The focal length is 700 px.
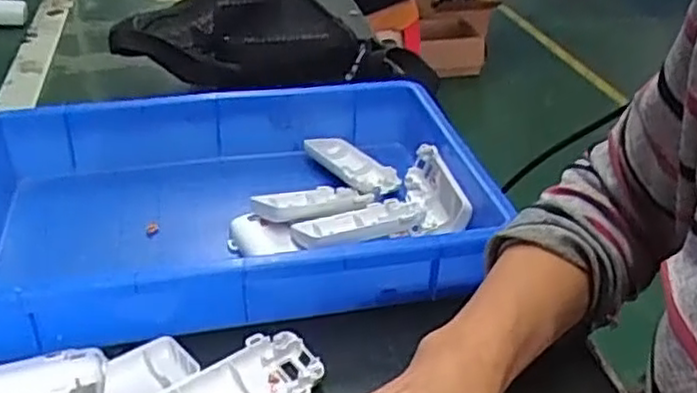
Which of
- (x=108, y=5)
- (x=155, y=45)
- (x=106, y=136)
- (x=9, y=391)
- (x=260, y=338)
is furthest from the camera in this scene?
(x=108, y=5)

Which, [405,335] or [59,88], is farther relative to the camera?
[59,88]

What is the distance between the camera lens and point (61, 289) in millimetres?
399

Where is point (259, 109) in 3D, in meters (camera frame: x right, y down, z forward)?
(-0.080, -0.078, 0.633)

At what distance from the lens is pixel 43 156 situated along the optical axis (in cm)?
60.7

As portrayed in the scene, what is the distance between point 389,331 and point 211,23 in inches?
18.13

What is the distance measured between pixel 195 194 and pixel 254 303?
0.621ft

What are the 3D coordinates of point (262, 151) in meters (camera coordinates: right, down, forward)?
(-0.080, -0.042, 0.651)

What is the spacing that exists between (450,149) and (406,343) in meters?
0.190

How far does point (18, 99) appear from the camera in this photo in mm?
791

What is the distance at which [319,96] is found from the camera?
0.638m

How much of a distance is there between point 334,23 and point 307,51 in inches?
1.81

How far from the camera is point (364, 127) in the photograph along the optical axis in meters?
0.656

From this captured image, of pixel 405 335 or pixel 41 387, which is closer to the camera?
pixel 41 387

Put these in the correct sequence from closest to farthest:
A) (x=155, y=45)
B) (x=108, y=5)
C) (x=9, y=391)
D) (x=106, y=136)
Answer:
1. (x=9, y=391)
2. (x=106, y=136)
3. (x=155, y=45)
4. (x=108, y=5)

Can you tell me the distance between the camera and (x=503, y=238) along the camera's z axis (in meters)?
0.420

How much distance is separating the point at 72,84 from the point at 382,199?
480 mm

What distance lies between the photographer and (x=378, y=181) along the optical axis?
60.1 centimetres

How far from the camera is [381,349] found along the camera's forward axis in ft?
1.473

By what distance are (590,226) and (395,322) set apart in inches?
5.66

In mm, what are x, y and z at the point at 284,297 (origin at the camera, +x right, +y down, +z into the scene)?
(-40, 64, 442)

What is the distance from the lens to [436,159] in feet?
1.858

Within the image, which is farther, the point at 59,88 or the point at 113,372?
the point at 59,88
